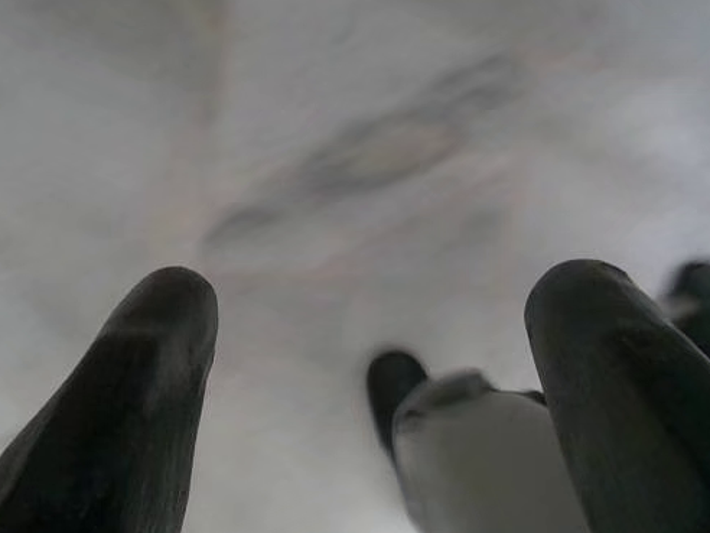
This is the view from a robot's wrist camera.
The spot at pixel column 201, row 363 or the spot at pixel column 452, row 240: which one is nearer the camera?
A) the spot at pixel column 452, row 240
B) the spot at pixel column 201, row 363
B
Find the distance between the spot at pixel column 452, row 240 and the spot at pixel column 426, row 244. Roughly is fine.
3 centimeters.
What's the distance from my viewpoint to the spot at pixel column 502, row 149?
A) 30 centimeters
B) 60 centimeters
B
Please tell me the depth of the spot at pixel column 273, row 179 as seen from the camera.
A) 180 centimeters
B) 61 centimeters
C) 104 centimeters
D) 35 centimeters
B
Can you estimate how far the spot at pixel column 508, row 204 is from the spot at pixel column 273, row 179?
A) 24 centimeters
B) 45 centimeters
A
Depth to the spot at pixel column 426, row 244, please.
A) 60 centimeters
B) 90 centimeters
A
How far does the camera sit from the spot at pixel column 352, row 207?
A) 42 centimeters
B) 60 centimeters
B
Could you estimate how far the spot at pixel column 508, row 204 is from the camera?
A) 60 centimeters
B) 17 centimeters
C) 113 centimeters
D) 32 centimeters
A
